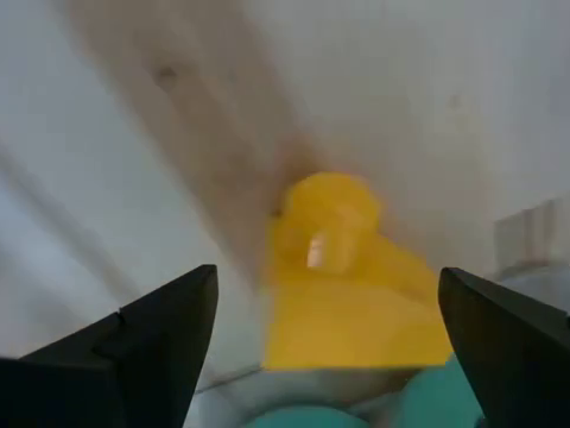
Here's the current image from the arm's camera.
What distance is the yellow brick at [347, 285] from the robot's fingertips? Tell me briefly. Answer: The yellow brick at [347, 285] lies roughly 0.5 cm from the fingertips.
